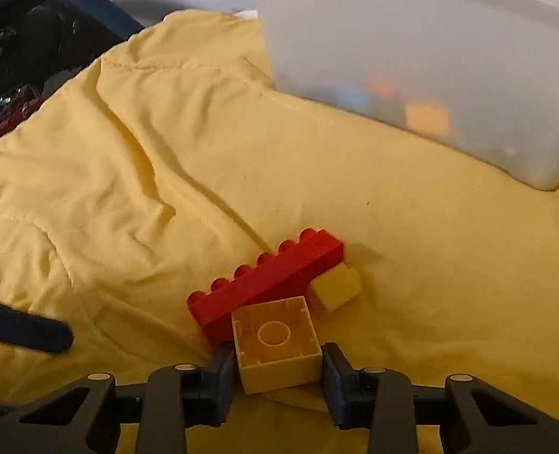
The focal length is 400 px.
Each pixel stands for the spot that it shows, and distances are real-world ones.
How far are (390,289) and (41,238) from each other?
21.2cm

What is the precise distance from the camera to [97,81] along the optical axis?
350 millimetres

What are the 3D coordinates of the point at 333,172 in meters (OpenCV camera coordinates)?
(0.034, -0.035, 0.247)

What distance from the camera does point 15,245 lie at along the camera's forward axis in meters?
0.221

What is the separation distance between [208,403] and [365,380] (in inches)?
1.67

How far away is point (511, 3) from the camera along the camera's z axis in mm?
152

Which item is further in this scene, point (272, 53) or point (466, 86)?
point (272, 53)

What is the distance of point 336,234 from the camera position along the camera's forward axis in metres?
0.215

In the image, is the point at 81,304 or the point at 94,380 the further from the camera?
the point at 81,304

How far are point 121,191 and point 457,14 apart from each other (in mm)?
231

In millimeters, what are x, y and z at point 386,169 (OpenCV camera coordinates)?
(68, -37, 246)

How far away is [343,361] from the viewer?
115 millimetres

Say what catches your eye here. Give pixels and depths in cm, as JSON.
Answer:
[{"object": "yellow square block", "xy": [276, 344], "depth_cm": 13.4}, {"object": "red long brick", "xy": [268, 275], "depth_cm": 17.2}, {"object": "small yellow block", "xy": [337, 288], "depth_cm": 17.5}, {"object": "translucent bin", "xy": [433, 62], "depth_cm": 21.6}]

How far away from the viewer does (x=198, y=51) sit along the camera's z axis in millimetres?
365

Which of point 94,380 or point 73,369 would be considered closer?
point 94,380

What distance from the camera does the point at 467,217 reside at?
0.711 feet

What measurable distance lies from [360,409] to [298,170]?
0.585ft

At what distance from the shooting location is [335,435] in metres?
0.140
